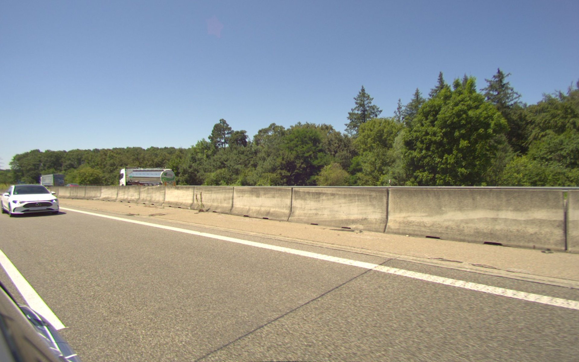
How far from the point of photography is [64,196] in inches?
1175

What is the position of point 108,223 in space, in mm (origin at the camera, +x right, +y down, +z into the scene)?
(-6828, 1619, 11641)

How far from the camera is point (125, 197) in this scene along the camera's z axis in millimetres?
21551

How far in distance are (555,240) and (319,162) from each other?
44401 millimetres

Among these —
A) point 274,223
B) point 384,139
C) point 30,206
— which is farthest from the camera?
point 384,139

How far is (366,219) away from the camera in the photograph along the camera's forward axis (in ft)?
27.5

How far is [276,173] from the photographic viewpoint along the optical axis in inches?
1829

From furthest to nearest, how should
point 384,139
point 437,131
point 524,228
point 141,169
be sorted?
point 384,139 > point 141,169 > point 437,131 > point 524,228

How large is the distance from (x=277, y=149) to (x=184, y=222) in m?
48.5

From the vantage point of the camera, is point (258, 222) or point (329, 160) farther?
point (329, 160)

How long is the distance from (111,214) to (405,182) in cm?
2779

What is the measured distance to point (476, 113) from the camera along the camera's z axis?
25.1 meters

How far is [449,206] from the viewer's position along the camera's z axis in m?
7.05

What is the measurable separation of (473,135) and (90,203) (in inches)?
1262

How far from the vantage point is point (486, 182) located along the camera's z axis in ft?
87.8

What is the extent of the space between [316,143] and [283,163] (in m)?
9.76

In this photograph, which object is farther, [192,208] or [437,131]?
[437,131]

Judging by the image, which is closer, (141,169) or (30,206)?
(30,206)

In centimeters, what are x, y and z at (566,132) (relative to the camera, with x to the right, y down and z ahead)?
(3828, -625, 4096)

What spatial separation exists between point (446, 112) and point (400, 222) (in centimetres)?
2281

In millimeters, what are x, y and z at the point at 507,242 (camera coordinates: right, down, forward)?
(4548, 1250, 6148)

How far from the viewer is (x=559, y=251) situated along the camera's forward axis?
18.3 ft

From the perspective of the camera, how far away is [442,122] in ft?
87.0
